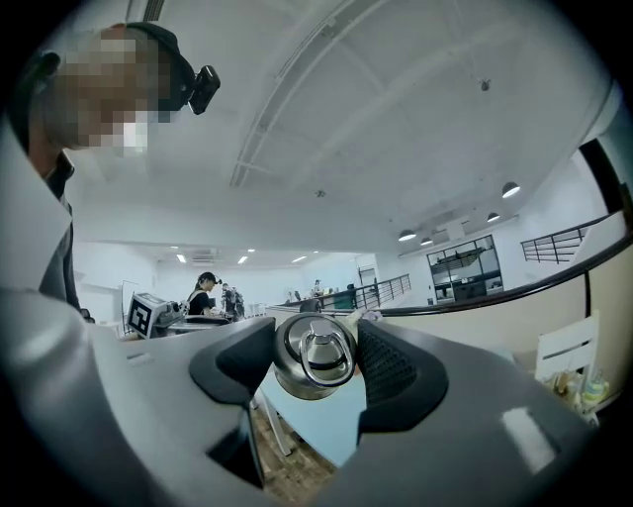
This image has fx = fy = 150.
Operator: Camera-to-pixel [301, 192] range (m)? A rough figure will do.
Robot: 3.4
Operator: Measure how much further back pixel [288, 267] is relative to pixel [403, 143]. Give it in m. A rough figure will do.
Robot: 2.8
Operator: Tell me the distance from the viewpoint to pixel [357, 248]. Give it in m. A rough figure will do.
Robot: 4.5
Operator: Camera-to-pixel [273, 192] range (m)? A rough figure will do.
Robot: 3.1
Operator: Less than 10 meters from the camera: is that where pixel [353, 277] is?
Robot: Yep.
Operator: Give me the depth of pixel [273, 314]. Give it in m. A rough figure will do.
Robot: 2.3
Operator: How far off is pixel [273, 314] from pixel [353, 277] (m)? A rough figure will do.
Robot: 3.6
